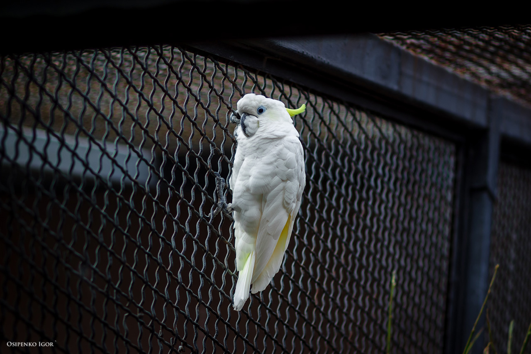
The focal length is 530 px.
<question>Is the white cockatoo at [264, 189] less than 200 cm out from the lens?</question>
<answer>Yes.</answer>
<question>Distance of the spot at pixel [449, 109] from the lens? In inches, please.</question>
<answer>59.6 in.</answer>
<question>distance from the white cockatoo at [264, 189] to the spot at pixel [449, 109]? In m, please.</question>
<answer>0.755 m.</answer>
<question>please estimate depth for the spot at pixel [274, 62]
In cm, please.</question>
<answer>118.8 cm.</answer>
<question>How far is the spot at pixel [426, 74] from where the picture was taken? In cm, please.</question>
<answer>145.5 cm.</answer>
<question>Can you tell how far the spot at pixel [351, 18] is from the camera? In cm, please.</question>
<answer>55.1 cm.</answer>
